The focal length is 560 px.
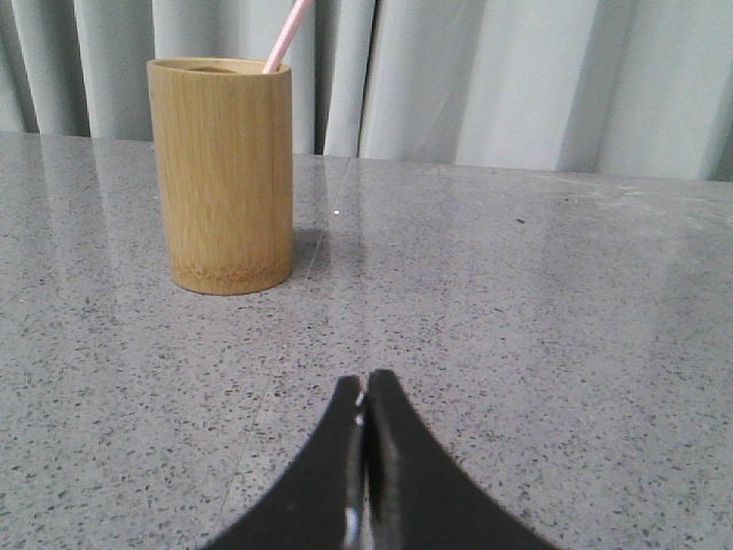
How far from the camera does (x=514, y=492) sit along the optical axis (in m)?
0.212

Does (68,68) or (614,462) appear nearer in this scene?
(614,462)

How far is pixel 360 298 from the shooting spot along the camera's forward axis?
13.62 inches

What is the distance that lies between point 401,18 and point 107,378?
499 millimetres

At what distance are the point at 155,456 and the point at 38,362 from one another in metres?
0.094

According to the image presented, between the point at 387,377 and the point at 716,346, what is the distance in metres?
0.281

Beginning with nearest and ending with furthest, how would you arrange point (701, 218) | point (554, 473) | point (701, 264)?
point (554, 473) → point (701, 264) → point (701, 218)

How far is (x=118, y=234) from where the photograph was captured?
1.367 ft

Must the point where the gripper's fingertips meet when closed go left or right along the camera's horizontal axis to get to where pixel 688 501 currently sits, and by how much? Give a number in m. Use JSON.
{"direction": "right", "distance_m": 0.119}

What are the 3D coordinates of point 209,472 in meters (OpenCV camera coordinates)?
(-0.061, 0.079, 0.213)

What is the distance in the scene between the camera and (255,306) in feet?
1.077

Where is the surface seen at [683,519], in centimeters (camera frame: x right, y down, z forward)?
(11.3, 9.3, 20.5)

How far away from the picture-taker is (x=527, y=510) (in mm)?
205

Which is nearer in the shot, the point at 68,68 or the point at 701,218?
the point at 701,218

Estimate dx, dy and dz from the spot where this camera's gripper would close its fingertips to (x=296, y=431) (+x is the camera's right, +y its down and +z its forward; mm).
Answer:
(-32, 39, 118)

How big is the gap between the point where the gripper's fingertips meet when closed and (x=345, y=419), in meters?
0.026

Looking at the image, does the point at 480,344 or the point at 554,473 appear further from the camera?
the point at 480,344

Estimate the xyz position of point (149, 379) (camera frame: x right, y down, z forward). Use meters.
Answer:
(-0.102, 0.054, 0.262)

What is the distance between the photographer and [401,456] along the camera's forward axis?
0.267ft

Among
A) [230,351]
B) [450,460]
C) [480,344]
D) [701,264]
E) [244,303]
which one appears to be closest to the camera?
[450,460]

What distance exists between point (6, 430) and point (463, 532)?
0.230 meters

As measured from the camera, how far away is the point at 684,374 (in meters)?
0.291

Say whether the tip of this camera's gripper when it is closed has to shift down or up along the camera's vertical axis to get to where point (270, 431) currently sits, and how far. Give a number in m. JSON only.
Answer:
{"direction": "down", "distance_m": 0.039}

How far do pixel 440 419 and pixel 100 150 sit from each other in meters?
0.542

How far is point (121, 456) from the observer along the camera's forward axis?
0.217 metres

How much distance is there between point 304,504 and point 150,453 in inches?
6.88

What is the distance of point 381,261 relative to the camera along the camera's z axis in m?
0.399
